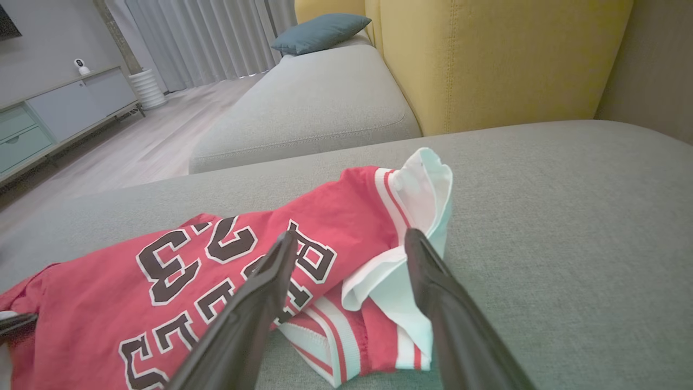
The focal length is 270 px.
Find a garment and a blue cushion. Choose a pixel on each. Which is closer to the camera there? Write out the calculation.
Garment: pixel (347, 217), depth ≈ 20.2 cm
Blue cushion: pixel (319, 30), depth ≈ 144.6 cm
Depths: 20.2 < 144.6
Closer to the camera: garment
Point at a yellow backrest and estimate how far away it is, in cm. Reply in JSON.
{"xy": [503, 59], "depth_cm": 42.1}
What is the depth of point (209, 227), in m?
0.236
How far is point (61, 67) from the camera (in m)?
2.171
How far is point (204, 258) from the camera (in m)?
0.210
